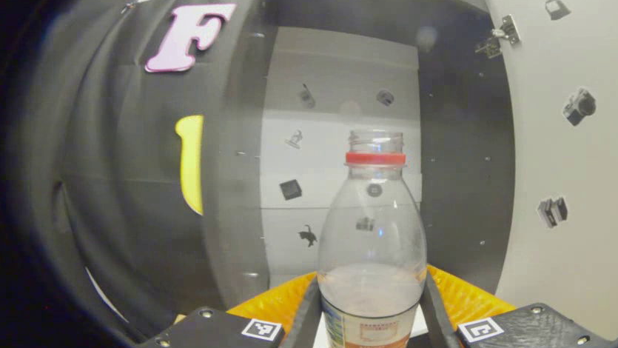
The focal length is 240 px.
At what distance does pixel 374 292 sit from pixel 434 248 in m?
0.45

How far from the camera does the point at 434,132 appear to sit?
452 mm

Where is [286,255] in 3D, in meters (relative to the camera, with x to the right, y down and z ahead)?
(-0.059, 0.200, 0.488)

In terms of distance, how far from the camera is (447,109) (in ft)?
1.31

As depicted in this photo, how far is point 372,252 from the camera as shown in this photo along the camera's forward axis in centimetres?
9.9

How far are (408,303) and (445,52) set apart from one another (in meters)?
0.52

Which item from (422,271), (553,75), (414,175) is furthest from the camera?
(414,175)

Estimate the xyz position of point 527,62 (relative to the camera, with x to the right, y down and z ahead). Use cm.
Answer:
(28.2, -17.1, 17.9)

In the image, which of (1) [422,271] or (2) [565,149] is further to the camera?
(2) [565,149]

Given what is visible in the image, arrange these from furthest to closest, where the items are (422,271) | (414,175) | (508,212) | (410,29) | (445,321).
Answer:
(414,175), (410,29), (508,212), (422,271), (445,321)

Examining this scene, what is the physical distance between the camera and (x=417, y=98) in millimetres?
509

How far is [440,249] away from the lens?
433 mm

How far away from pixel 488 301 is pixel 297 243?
1.447 feet

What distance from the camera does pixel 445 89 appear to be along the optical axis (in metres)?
0.40

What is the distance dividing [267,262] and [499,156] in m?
0.49

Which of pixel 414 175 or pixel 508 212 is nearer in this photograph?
pixel 508 212

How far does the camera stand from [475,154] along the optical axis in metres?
0.33

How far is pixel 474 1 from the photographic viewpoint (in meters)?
0.22

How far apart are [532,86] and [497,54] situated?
3.93 inches

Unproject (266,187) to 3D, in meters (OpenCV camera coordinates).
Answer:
(-0.088, 0.032, 0.473)

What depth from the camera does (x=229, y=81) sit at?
0.616ft

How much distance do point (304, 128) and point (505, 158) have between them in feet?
1.25

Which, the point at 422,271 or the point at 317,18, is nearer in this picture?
the point at 422,271
